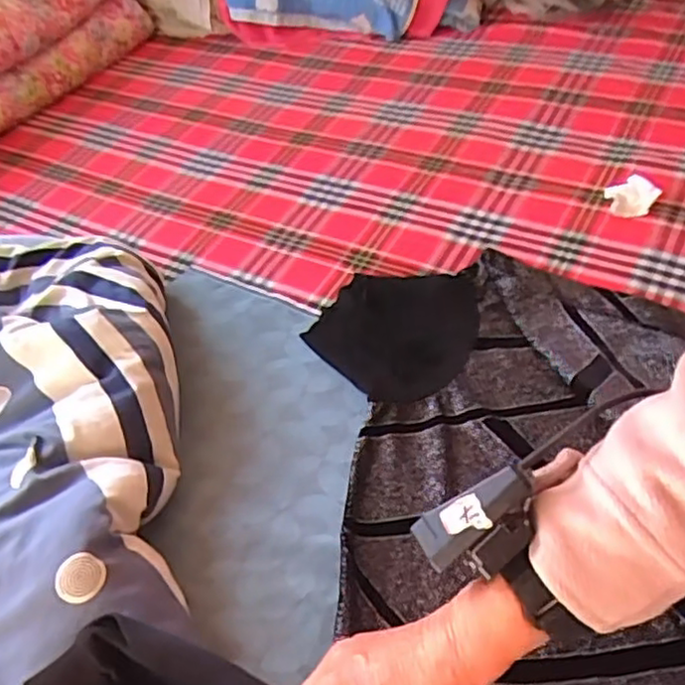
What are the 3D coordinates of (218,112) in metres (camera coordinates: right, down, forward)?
(-0.208, -0.387, 1.136)

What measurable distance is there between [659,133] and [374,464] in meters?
0.679

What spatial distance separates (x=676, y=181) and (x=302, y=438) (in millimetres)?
603

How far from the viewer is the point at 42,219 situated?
3.194 ft

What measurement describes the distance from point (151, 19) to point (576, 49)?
0.781 m

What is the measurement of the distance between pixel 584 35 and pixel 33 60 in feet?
3.104

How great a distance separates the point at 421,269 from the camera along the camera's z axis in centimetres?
82.1

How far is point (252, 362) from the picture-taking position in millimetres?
765

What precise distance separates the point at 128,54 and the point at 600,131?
83.7 centimetres

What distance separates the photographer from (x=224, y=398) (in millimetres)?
724

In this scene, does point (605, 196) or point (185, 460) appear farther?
point (605, 196)

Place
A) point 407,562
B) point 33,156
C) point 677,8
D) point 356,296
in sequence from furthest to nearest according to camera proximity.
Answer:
point 677,8
point 33,156
point 356,296
point 407,562

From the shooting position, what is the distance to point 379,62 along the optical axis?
1.216 m

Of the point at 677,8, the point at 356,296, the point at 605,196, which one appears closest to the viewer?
the point at 356,296

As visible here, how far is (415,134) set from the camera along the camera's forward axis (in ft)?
3.439

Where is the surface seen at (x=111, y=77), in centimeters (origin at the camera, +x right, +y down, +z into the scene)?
(-41.3, -47.4, 120.7)

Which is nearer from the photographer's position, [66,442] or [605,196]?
[66,442]

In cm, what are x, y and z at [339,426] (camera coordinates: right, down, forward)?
(-0.4, 8.5, 68.1)

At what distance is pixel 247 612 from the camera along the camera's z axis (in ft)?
1.865

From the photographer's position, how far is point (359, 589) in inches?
20.88

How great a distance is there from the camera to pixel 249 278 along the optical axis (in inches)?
33.53

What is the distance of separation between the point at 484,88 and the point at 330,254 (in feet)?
1.512

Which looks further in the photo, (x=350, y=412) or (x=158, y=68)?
(x=158, y=68)
